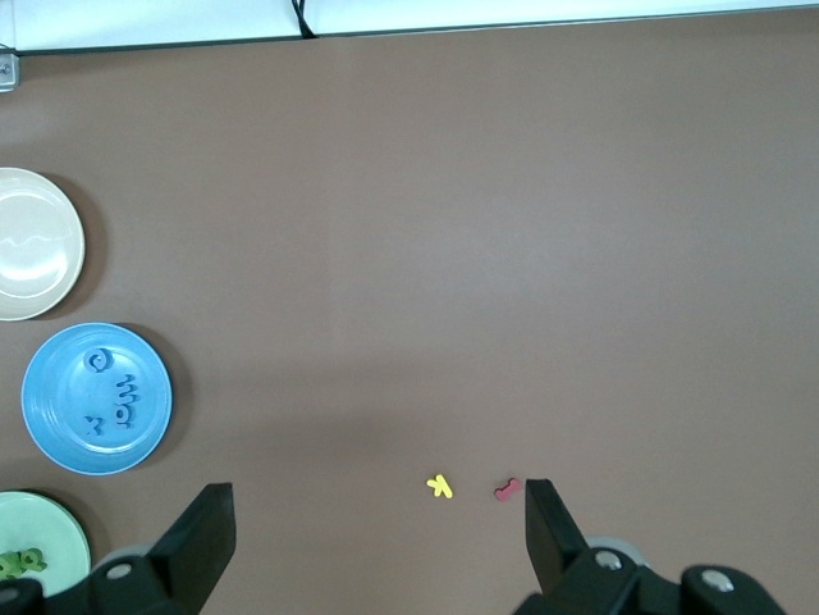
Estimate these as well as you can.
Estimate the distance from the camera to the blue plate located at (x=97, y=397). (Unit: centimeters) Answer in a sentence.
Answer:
In this image, the depth of the blue plate located at (x=97, y=397) is roughly 65.2cm.
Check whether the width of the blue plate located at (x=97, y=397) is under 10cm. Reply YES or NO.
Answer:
NO
